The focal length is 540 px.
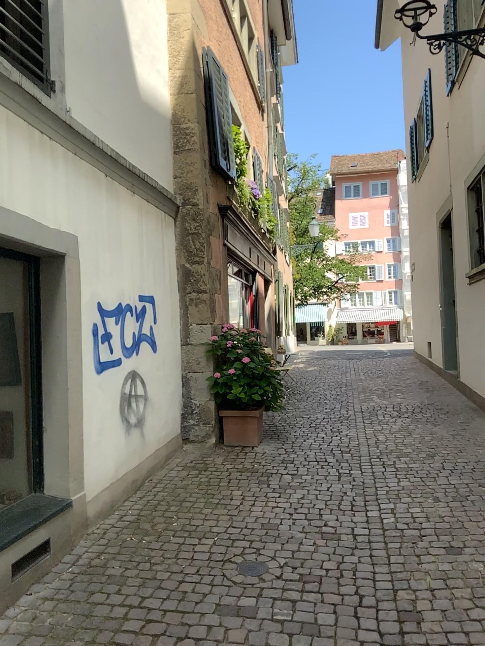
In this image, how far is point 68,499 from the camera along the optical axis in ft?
11.4

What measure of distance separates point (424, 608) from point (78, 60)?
4073 mm

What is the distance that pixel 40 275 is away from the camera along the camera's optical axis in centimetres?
357

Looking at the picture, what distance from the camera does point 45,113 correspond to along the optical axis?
331cm

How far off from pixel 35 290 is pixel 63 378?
629 millimetres

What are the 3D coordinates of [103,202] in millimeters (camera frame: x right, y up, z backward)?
(-1078, 920, -4145)

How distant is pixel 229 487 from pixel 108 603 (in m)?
1.85

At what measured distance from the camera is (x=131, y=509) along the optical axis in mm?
4066

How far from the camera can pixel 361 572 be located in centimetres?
308

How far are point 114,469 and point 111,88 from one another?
3.11 m

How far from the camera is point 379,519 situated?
380 cm

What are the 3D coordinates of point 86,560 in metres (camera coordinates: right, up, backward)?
(-0.96, -1.46, -3.28)

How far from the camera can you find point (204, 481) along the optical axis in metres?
4.70

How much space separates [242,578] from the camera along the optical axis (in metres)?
3.04

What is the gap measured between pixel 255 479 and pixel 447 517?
1.66 metres

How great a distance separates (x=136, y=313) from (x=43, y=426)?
1415mm

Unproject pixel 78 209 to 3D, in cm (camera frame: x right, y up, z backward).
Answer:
(-114, 77, -371)

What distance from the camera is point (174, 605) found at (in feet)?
9.10
